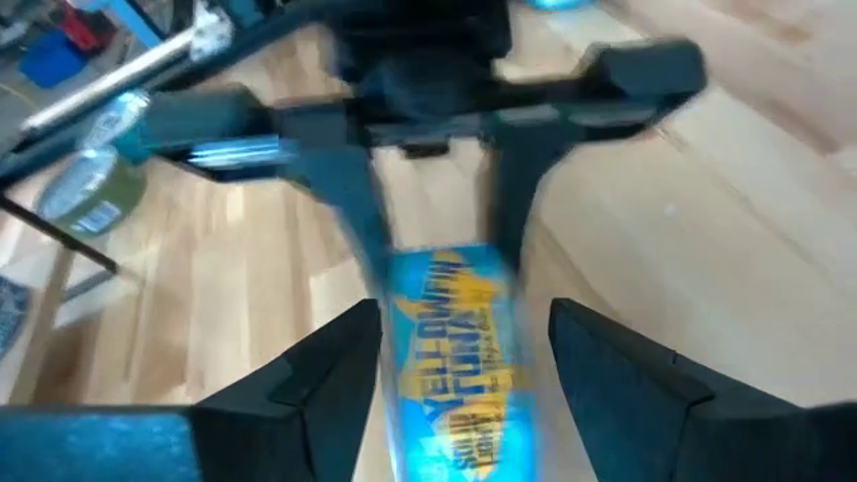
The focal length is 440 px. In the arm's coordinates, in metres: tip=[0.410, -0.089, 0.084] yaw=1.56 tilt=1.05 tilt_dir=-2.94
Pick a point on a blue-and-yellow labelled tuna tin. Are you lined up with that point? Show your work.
Blue-and-yellow labelled tuna tin: pixel (462, 400)
Where the gripper would land if it went straight down: (537, 422)
Error right in the picture ~ -0.011 m
Error up in the picture ~ -0.011 m (measured parallel to the ground, though from here the point appears above the landing spot)
Picture right, in the arm's axes = (cos(yaw), sin(yaw)) = (cos(1.56), sin(1.56)) = (0.011, 1.000)
Picture up, in the arm's axes = (-sin(yaw), cos(yaw)) = (-1.000, 0.011)
Move = error right * picture right + error up * picture up = -0.011 * (0.011, 1.000) + (-0.011) * (-1.000, 0.011) = (0.011, -0.011) m
Goal = tip + move = (0.410, -0.089) + (0.011, -0.011) = (0.421, -0.100) m
Distance to move = sqrt(0.011**2 + (-0.011)**2) = 0.016 m
Lined up (within 0.02 m)? 0.016 < 0.02, so yes
